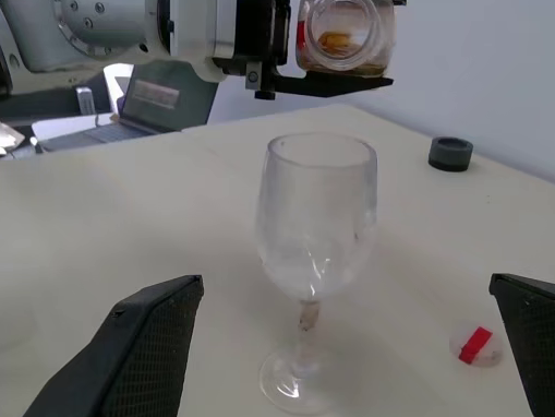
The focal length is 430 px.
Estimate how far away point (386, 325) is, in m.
0.351
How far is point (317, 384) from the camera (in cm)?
29.8
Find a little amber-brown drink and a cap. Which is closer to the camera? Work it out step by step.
Little amber-brown drink: at (336, 38), depth ≈ 24.0 cm
Cap: at (474, 345), depth ≈ 32.8 cm
Depths: 24.0 < 32.8
Closer to the camera: little amber-brown drink
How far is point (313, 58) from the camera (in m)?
0.246
